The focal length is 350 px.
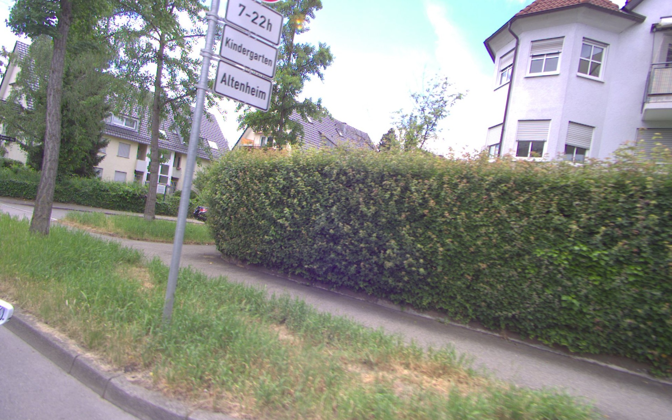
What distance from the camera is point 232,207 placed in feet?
25.8

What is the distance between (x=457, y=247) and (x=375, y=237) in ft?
4.30

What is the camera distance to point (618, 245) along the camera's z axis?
4310 mm

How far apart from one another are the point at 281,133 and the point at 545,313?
13.5 m

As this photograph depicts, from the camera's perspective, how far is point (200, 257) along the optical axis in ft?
29.5

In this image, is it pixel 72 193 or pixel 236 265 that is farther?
pixel 72 193

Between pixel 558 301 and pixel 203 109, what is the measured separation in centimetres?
486

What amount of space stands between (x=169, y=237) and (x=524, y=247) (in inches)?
404

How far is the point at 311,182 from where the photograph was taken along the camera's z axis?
6713 mm

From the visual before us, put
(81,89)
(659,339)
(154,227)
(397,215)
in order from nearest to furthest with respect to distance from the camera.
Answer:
(659,339)
(397,215)
(154,227)
(81,89)

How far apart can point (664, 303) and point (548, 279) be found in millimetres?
1165

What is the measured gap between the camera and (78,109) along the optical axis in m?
17.0

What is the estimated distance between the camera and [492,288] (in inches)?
197

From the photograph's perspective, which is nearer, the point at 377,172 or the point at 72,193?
the point at 377,172

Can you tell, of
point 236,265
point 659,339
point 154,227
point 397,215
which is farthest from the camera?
point 154,227

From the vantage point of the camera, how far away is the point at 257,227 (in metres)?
7.38

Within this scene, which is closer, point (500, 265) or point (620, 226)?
point (620, 226)

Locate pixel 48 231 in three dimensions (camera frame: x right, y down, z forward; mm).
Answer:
(-5258, 221, 6293)

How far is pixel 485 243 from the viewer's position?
16.4ft

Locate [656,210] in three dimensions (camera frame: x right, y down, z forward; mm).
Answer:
(3842, -104, 4156)

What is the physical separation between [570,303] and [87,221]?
12.9m

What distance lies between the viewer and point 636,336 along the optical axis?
4.21m

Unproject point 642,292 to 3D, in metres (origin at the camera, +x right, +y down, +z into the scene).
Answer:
(3.62, 0.84, 4.11)
